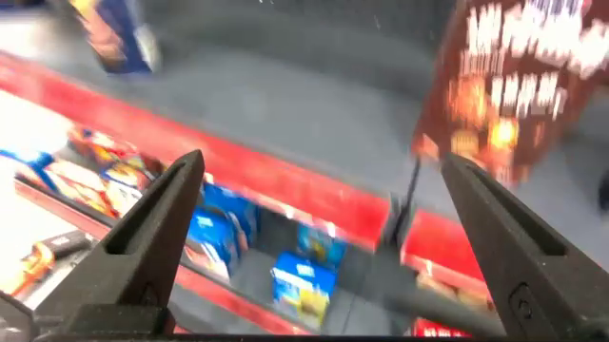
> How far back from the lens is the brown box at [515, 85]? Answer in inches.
7.9 inches
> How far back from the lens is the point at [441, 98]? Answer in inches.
8.9 inches
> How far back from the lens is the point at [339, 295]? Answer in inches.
23.0 inches
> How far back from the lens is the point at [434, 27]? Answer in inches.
16.9 inches
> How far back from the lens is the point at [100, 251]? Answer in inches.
3.0 inches
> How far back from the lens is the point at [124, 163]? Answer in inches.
22.3 inches
